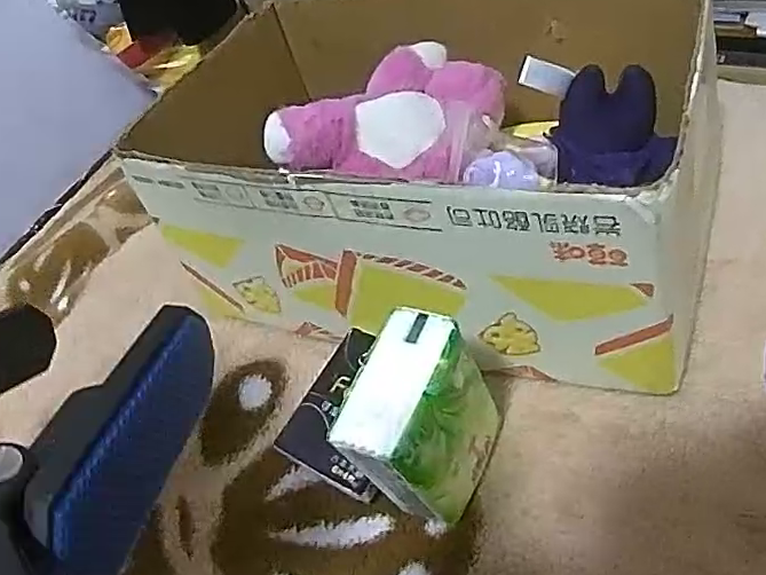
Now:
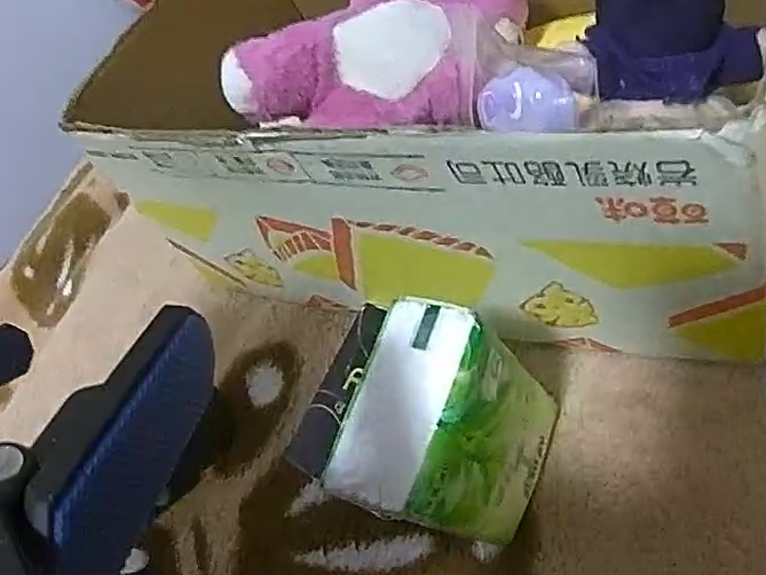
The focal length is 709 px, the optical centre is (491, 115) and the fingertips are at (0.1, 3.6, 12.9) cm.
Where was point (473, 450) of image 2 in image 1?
[443, 423]
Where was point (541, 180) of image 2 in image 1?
[512, 226]
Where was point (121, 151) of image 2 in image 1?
[170, 180]
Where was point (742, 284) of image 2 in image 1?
[650, 319]
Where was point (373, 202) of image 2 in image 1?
[381, 237]
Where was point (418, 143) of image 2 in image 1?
[429, 192]
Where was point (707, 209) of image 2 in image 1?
[626, 254]
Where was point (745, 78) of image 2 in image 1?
[665, 175]
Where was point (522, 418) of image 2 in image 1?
[478, 415]
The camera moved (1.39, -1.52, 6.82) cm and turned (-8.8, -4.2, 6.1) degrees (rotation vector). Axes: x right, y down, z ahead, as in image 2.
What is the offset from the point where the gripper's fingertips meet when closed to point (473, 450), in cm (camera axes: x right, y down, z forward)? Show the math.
In image 1: (443, 423)
Lens distortion: large, but it has little effect on this depth
With the camera's turn undone = (443, 423) rotated by (8.8, 4.2, -6.1) degrees = (522, 301)
Disparity in y = 301 − 450 = -149 px
Pixels from centre = 301 − 115 = 186 px
Depth = (focal length × move down − pixels from centre × move ahead) / disparity = (709 × (-1.52) − 186 × 6.82) / (-149) = (-1077.68 − 1268.52) / (-149) = -2346.2 / (-149) = 15.7 cm
Right of the camera ≈ -0.4 cm
Down from the camera ≈ 8.0 cm
From the fingertips = (right, down, depth) − fingertips = (-0.4, 8.0, 15.7) − (0.1, 3.6, 12.9) = (-0.5, 4.4, 2.8) cm
Would the fingertips close on that exact spot? no
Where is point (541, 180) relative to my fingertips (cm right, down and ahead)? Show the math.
In image 1: (512, 226)
Lens distortion: small
With the camera's turn undone = (512, 226) rotated by (8.8, 4.2, -6.1) degrees = (570, 111)
Disparity in y = 111 − 180 = -69 px
Pixels from centre = 111 − 115 = -4 px
Depth = (focal length × move down − pixels from centre × move ahead) / disparity = (709 × (-1.52) − (-4) × 6.82) / (-69) = (-1077.68 − (-27.28)) / (-69) = -1050.4 / (-69) = 15.2 cm
Right of the camera = (x − centre x) × depth / focal length = (541 − 491) × 15.2 / 709 = 1.1 cm
Down from the camera = (y − centre y) × depth / focal length = (180 − 115) × 15.2 / 709 = 1.4 cm
From the fingertips = (right, down, depth) − fingertips = (1.1, 1.4, 15.2) − (0.1, 3.6, 12.9) = (1.0, -2.2, 2.3) cm
Would the fingertips close on that exact spot? no
